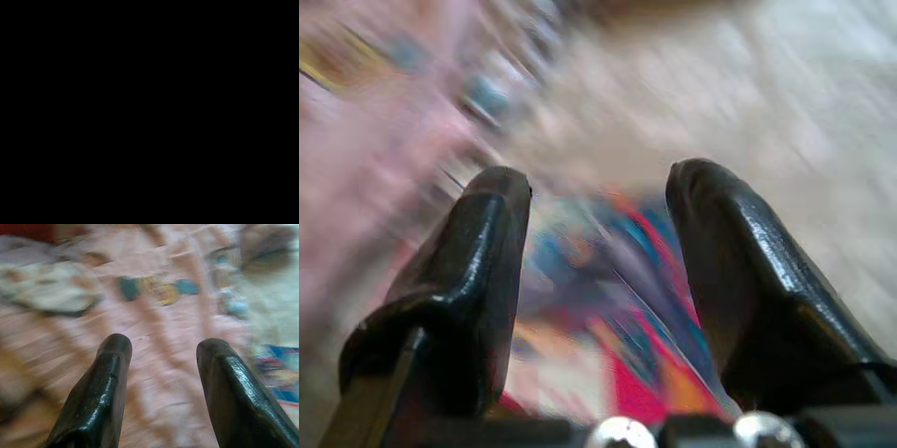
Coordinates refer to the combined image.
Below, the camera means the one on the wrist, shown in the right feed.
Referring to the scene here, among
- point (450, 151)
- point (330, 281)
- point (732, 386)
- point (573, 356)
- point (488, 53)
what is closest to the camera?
point (732, 386)

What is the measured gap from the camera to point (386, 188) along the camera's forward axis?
258 millimetres

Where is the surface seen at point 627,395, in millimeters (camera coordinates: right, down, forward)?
(15, 86, 184)

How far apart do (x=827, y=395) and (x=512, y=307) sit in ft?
0.194

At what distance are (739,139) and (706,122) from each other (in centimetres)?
3.0

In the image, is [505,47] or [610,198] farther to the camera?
[505,47]

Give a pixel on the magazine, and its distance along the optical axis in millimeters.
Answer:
(608, 308), 207 millimeters

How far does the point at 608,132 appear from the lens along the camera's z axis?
0.297 meters

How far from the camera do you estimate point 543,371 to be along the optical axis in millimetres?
194

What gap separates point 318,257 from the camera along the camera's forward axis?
237mm

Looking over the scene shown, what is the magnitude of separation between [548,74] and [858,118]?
10.06 inches

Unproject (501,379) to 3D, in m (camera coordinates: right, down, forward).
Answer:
(-0.018, 0.032, 0.074)

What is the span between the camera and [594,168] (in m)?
0.276

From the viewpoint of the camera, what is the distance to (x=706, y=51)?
344 millimetres

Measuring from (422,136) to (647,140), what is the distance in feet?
0.555

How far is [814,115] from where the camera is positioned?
0.948 feet

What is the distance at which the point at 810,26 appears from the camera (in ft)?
1.158

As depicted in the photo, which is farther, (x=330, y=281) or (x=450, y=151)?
(x=450, y=151)
